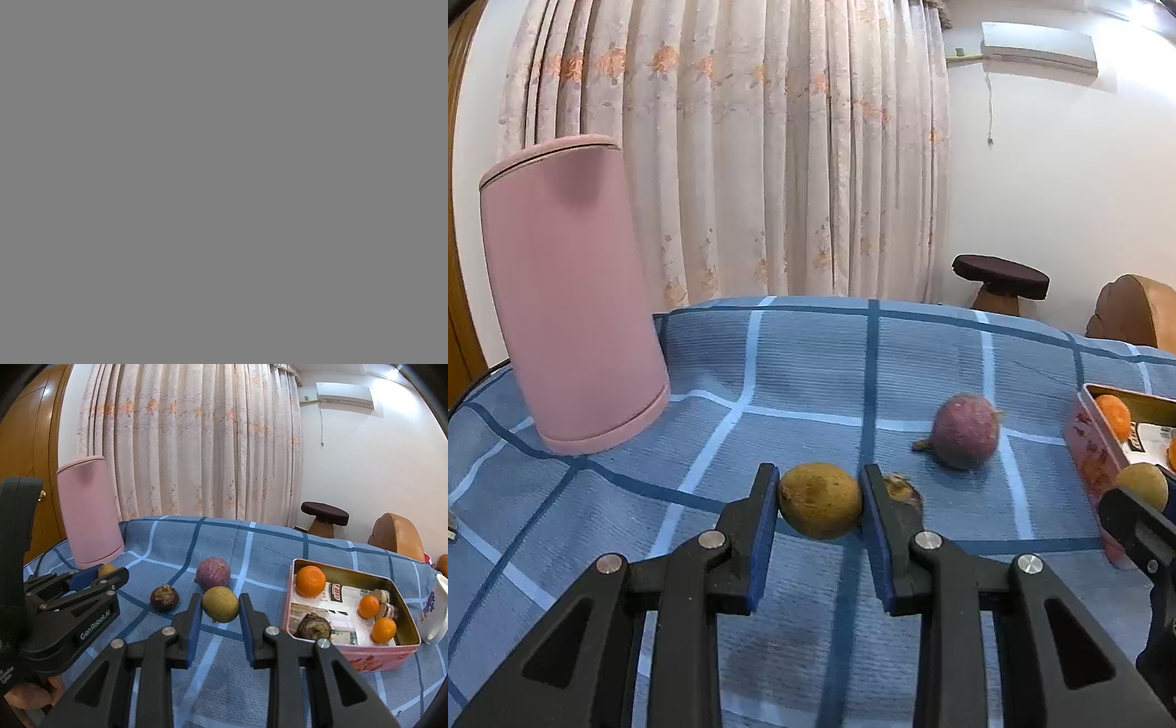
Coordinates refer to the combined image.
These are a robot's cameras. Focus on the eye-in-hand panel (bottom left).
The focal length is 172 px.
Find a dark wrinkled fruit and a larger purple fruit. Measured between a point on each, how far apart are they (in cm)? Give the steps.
Dark wrinkled fruit: at (165, 598), depth ≈ 20.8 cm
Larger purple fruit: at (213, 573), depth ≈ 22.5 cm
Difference in the image plane ≈ 6.8 cm
Depth difference = 22.5 − 20.8 = 1.7 cm
Total distance = √(difference in the image plane² + depth difference²) = √(6.8² + 1.7²) = 7.0 cm
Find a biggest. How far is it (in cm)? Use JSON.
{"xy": [311, 581], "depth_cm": 21.2}
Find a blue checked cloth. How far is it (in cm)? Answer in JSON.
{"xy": [252, 548], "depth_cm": 30.1}
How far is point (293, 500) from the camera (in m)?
2.154
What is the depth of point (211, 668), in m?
0.143
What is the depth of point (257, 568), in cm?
28.6
